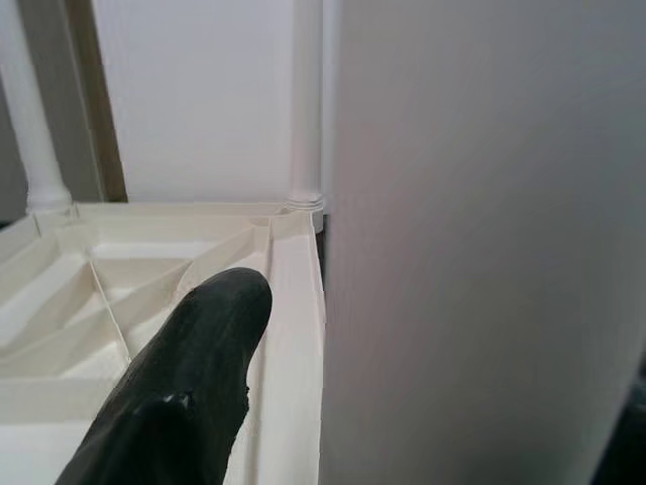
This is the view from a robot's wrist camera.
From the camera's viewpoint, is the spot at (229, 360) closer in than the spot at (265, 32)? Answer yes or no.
yes
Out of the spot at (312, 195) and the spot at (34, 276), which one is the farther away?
the spot at (312, 195)
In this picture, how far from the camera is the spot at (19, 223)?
0.482 m
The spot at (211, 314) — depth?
0.072 m
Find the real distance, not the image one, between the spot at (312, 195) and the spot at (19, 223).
0.351 m
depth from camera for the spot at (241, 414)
0.072 m
